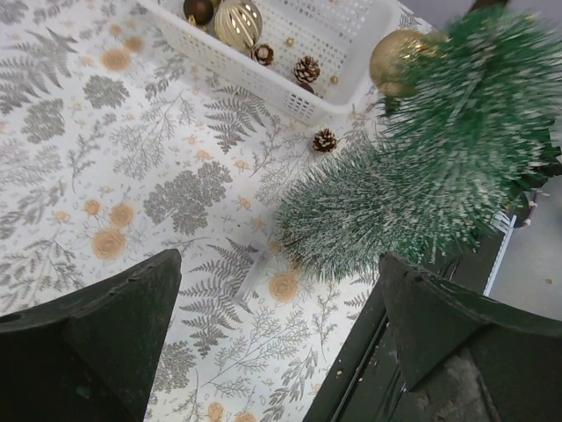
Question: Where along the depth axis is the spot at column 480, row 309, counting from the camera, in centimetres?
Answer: 8.4 cm or so.

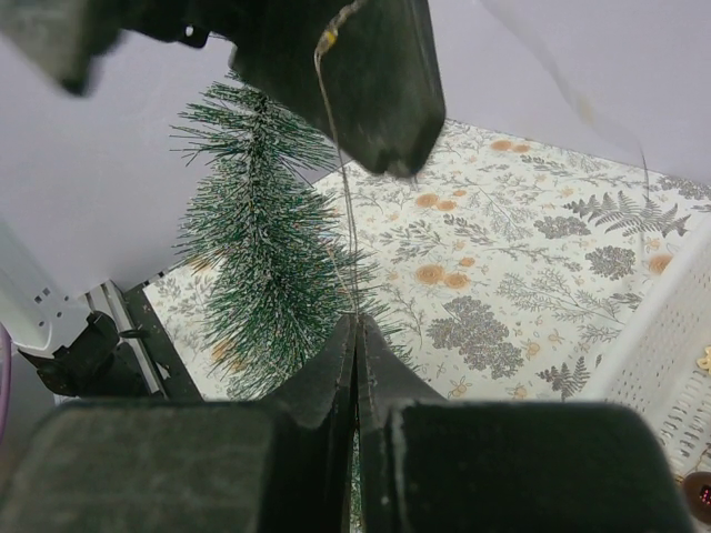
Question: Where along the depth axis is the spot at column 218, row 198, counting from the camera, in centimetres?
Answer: 22.9 cm or so.

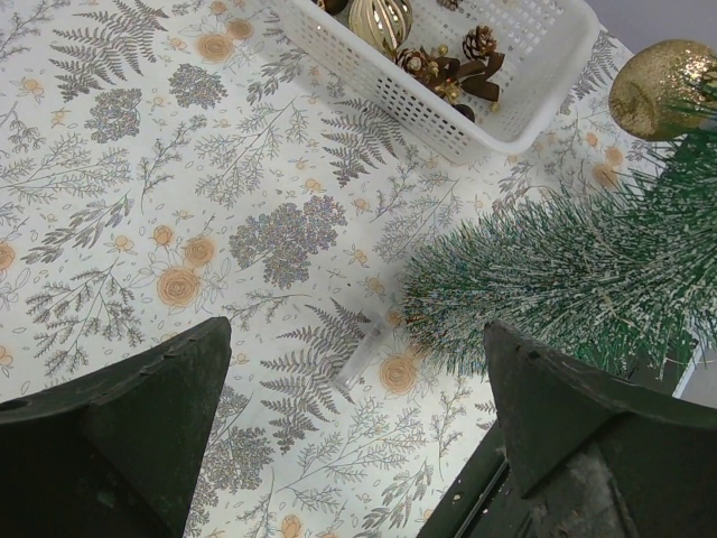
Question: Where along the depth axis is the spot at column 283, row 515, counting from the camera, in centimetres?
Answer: 39.6 cm or so.

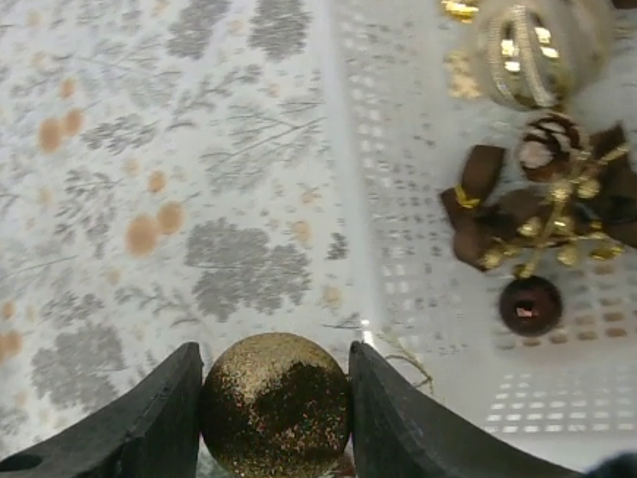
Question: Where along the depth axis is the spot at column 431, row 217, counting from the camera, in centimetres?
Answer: 40.8 cm or so.

